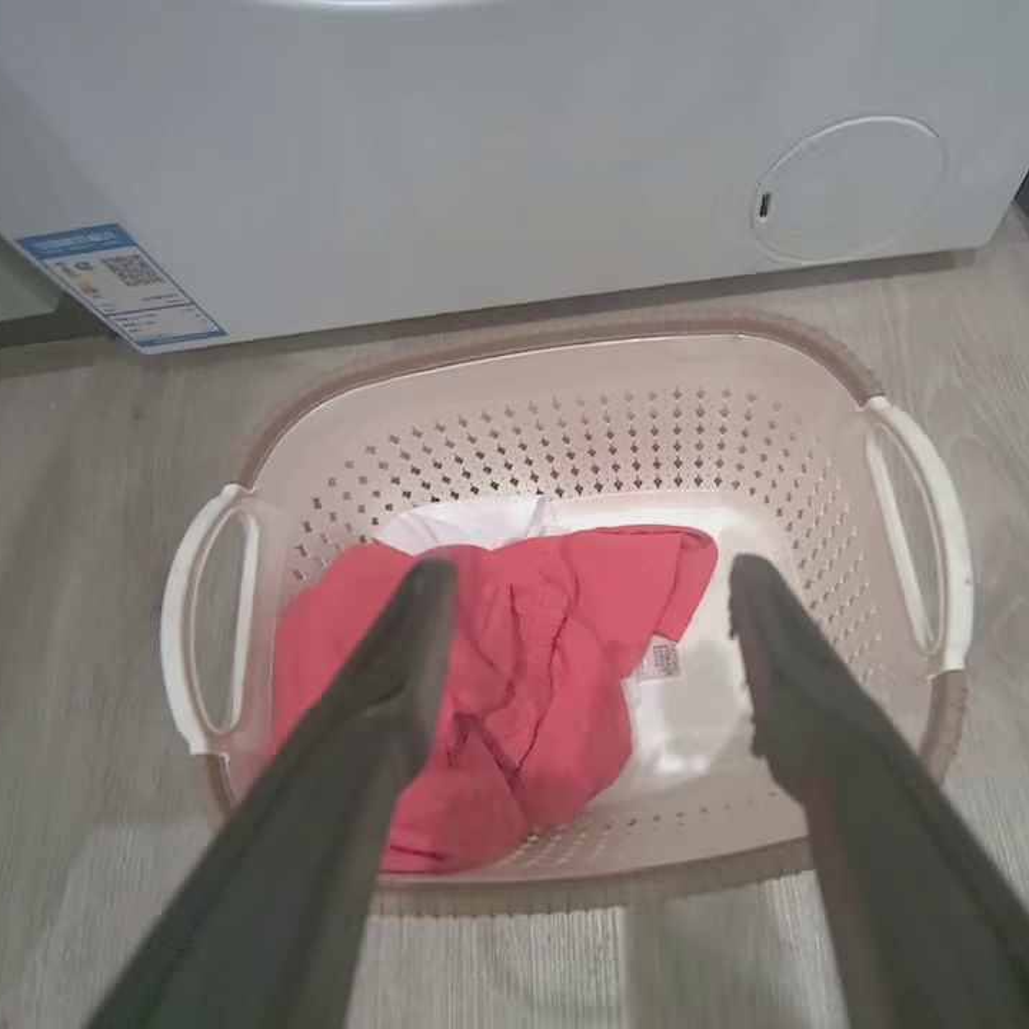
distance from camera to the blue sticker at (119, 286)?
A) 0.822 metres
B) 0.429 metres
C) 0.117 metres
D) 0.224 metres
B

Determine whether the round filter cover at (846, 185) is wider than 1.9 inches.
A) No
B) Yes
B

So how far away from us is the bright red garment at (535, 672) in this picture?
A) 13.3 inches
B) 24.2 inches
A

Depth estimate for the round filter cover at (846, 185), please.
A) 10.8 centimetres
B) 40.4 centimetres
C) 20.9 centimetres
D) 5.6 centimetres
B

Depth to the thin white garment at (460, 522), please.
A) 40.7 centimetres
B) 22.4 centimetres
A

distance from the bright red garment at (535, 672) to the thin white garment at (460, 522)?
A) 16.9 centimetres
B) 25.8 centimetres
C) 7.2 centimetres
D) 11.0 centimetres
D

